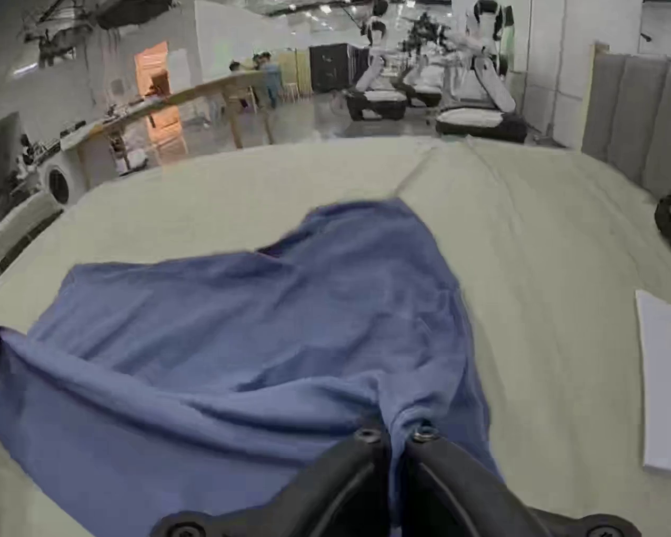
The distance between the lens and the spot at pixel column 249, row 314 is 269 millimetres.
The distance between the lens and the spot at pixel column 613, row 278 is 238 millimetres.
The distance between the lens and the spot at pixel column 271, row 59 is 5444 millimetres.
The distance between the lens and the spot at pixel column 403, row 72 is 4037 millimetres.
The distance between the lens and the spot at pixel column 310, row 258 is 311 millimetres.
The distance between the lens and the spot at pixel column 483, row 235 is 339 millimetres.
